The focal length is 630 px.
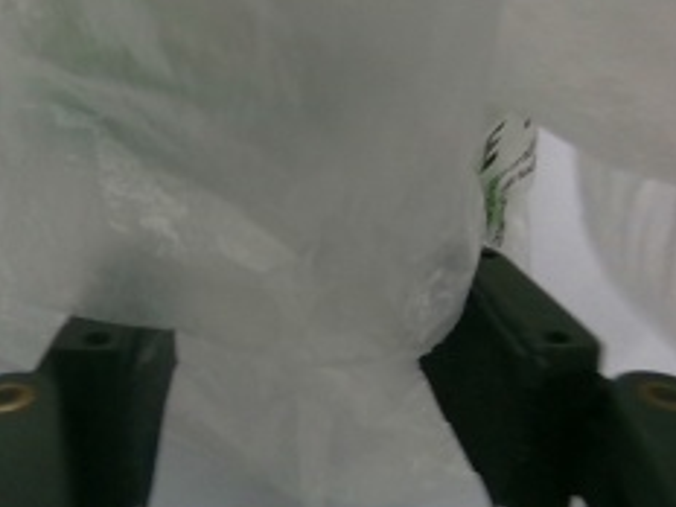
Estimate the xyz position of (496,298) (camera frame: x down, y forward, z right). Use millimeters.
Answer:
(6, 87, 20)

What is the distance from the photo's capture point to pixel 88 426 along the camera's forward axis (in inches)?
2.89

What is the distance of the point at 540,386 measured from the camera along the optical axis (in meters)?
0.076

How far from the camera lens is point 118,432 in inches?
2.92

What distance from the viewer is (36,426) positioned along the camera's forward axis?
6.2 cm

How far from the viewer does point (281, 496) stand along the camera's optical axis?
0.503ft

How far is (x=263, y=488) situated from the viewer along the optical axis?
0.153 metres

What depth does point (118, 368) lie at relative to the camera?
0.073 metres

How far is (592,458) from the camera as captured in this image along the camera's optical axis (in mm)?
77

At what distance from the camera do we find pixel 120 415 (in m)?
0.074

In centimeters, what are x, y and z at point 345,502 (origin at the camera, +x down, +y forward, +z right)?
(6.1, 15.7, 0.1)
